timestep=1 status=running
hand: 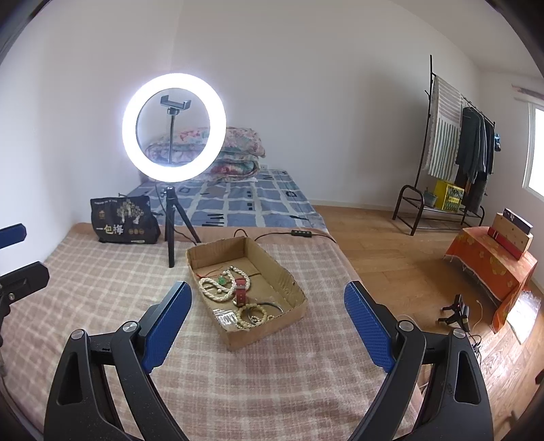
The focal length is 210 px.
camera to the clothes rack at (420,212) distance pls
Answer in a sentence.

In camera coordinates, the clothes rack at (420,212) has a depth of 141.2 centimeters.

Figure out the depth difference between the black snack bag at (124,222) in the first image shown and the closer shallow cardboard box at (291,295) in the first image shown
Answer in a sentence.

Compared with the shallow cardboard box at (291,295) in the first image shown, the black snack bag at (124,222) in the first image shown is farther from the lens by 11.4 centimeters.

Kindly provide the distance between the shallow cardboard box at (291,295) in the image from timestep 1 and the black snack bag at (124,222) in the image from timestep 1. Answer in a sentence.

The distance separating the shallow cardboard box at (291,295) in the image from timestep 1 and the black snack bag at (124,222) in the image from timestep 1 is roughly 51.8 centimeters.

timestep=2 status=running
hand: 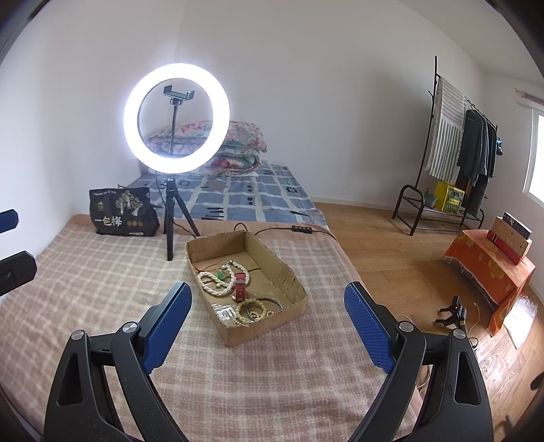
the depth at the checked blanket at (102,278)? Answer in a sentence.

The checked blanket at (102,278) is at a depth of 37.1 centimeters.

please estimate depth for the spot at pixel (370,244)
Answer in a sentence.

The spot at pixel (370,244) is at a depth of 130.8 centimeters.

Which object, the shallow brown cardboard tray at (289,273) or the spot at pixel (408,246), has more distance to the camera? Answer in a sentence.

Of the pair the shallow brown cardboard tray at (289,273) and the spot at pixel (408,246), the one farther out is the spot at pixel (408,246).

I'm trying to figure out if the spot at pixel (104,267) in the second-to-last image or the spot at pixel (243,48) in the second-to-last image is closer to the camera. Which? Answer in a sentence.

When the spot at pixel (104,267) in the second-to-last image and the spot at pixel (243,48) in the second-to-last image are compared by distance to the camera, the closer is the spot at pixel (104,267) in the second-to-last image.

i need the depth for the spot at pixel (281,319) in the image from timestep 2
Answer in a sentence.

The depth of the spot at pixel (281,319) in the image from timestep 2 is 33.3 centimeters.

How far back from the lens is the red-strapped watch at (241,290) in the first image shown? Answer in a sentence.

The camera is separated from the red-strapped watch at (241,290) in the first image shown by 37.7 centimeters.

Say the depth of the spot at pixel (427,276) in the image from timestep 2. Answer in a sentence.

The estimated depth of the spot at pixel (427,276) in the image from timestep 2 from the camera is 102.0 centimeters.

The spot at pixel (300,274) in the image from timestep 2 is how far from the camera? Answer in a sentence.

Measured from the camera, the spot at pixel (300,274) in the image from timestep 2 is 49.7 centimeters away.

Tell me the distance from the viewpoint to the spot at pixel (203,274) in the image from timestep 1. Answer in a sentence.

In camera coordinates, the spot at pixel (203,274) in the image from timestep 1 has a depth of 47.6 centimeters.

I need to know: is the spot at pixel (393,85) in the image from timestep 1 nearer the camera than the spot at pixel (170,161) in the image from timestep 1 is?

No.

